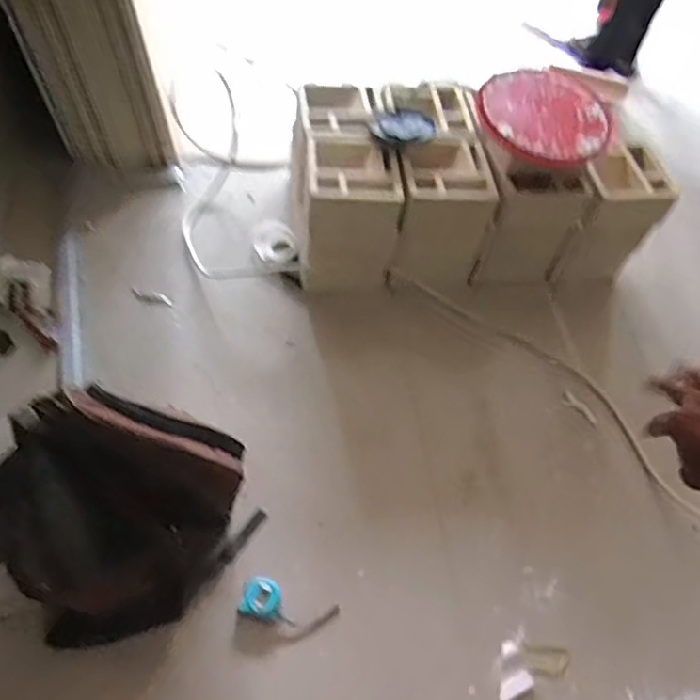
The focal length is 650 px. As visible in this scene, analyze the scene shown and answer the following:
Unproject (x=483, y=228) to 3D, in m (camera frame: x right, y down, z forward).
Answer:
(0.307, -0.281, 1.499)

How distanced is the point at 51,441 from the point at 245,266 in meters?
0.753

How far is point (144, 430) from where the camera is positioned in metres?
0.957

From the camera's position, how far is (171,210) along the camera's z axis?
173.6 cm

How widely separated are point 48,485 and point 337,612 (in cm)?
54.6

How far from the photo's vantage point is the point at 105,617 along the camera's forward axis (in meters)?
1.073

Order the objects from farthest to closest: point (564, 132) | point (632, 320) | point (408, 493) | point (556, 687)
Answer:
point (632, 320) → point (564, 132) → point (408, 493) → point (556, 687)

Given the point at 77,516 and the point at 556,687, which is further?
the point at 556,687

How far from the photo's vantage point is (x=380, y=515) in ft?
4.267

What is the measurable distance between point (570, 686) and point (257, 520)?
2.113 ft

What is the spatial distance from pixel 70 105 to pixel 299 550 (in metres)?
1.278

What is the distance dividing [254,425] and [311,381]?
158 millimetres

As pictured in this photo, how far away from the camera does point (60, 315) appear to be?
146.5 cm

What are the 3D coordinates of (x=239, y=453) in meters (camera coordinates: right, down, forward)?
(-0.176, 0.165, 1.032)

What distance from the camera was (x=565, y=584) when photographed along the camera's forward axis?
126.0 cm

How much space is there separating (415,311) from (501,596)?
70.1cm

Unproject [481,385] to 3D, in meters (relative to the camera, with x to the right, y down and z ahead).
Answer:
(0.328, 0.088, 1.623)

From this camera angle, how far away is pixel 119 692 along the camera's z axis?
116.5cm

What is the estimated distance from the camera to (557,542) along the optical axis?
4.313 ft

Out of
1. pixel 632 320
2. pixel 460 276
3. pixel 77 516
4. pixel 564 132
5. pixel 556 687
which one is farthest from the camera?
pixel 632 320

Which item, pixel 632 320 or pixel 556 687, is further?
pixel 632 320

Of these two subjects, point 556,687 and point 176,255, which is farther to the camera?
point 176,255

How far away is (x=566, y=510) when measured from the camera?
1.365 metres
